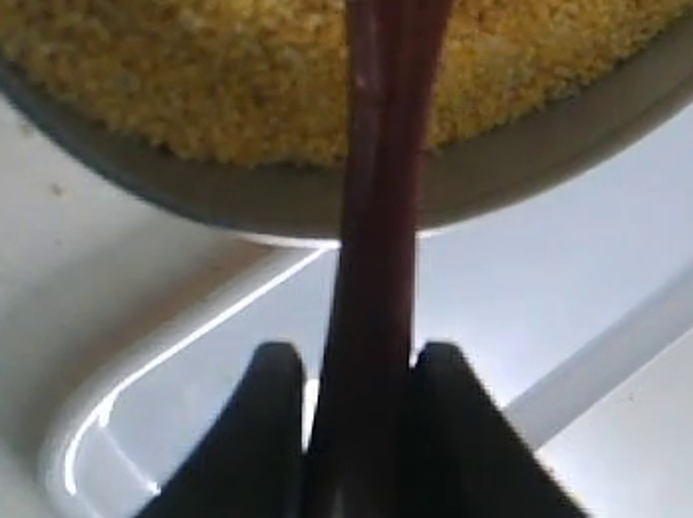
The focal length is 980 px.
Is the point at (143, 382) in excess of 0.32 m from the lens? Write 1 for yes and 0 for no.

0

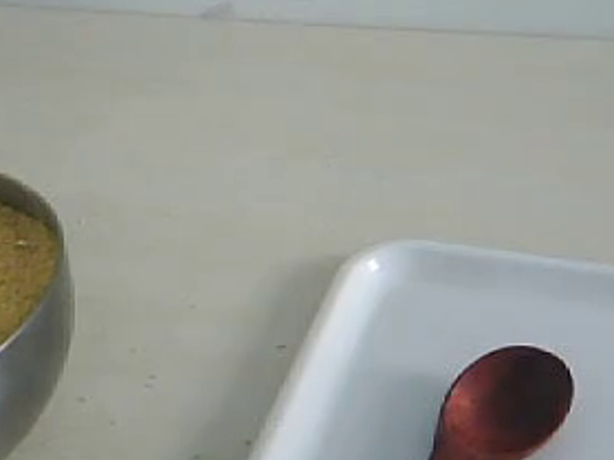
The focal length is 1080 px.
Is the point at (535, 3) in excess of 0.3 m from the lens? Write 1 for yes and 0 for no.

1

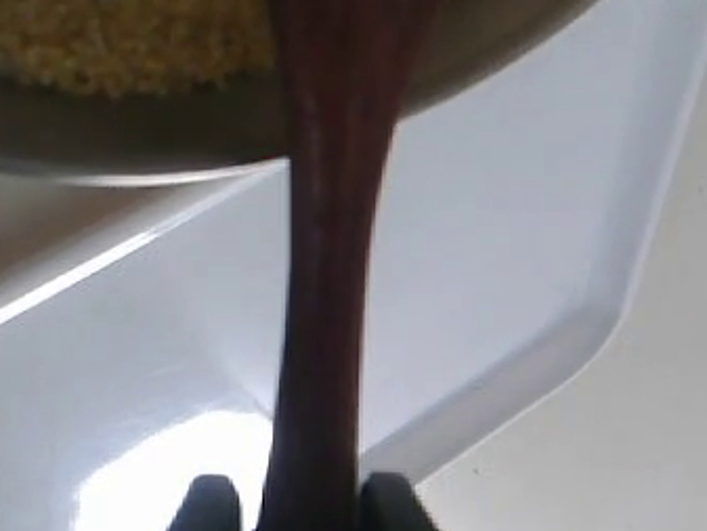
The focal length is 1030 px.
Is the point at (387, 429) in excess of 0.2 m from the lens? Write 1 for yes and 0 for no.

1

